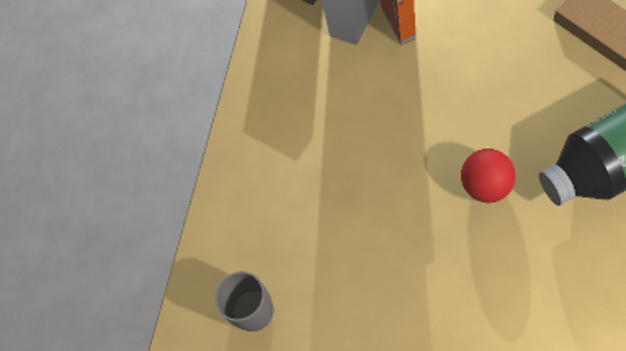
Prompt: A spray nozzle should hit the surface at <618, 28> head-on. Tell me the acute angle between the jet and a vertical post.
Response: Roughly 0 deg.

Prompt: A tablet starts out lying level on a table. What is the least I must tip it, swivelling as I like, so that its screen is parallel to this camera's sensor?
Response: Roughly 25 deg.

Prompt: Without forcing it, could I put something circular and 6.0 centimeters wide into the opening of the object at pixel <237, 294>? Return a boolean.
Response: False

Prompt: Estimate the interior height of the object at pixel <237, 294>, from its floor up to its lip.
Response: Roughly 4.4 centimeters.

